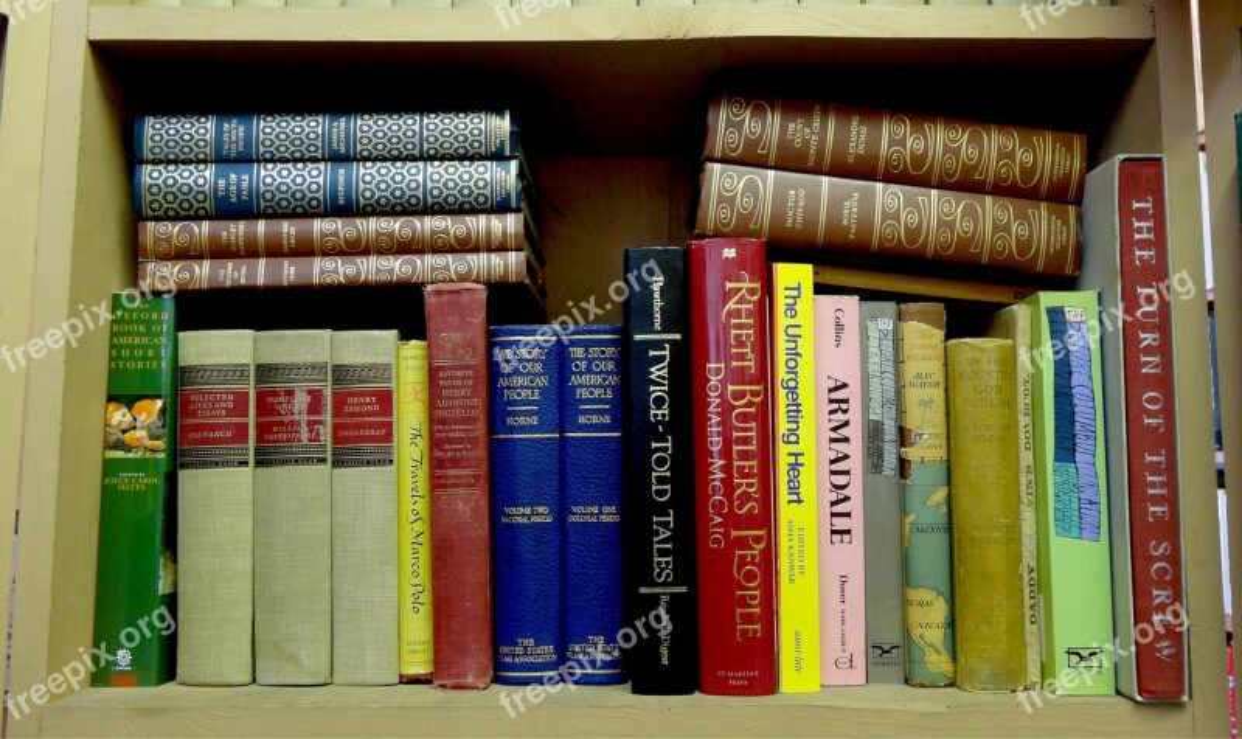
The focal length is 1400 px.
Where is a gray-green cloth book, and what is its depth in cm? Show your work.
Location: (215, 510)
Opposite edges: (215, 333), (215, 683)
Span in pixels = 683 - 333 = 350 px
Physical span ~ 18.7 cm
Depth = focal length * physical span / span in pixels = 1400 * 18.7 / 350 = 74.8 cm
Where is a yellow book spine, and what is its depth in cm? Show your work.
Location: (797, 478)
Opposite edges: (790, 264), (800, 690)
Span in pixels = sqrt((800 - 790)**2 + (690 - 264)**2) = 426 px
Physical span ~ 22.3 cm
Depth = focal length * physical span / span in pixels = 1400 * 22.3 / 426 = 73.3 cm
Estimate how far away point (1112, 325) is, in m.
0.73
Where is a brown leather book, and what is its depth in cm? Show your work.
Location: (888, 219)
Opposite edges: (699, 197), (1081, 241)
Span in pixels = sqrt((1081 - 699)**2 + (241 - 197)**2) = 385 px
Physical span ~ 21.3 cm
Depth = focal length * physical span / span in pixels = 1400 * 21.3 / 385 = 77.5 cm
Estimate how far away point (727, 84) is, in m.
0.80
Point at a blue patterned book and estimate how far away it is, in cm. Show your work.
Location: (323, 188)
Opposite edges: (134, 191), (519, 185)
Span in pixels = sqrt((519 - 134)**2 + (191 - 185)**2) = 385 px
Physical span ~ 21.3 cm
Depth = focal length * physical span / span in pixels = 1400 * 21.3 / 385 = 77.5 cm
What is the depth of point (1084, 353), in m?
0.73
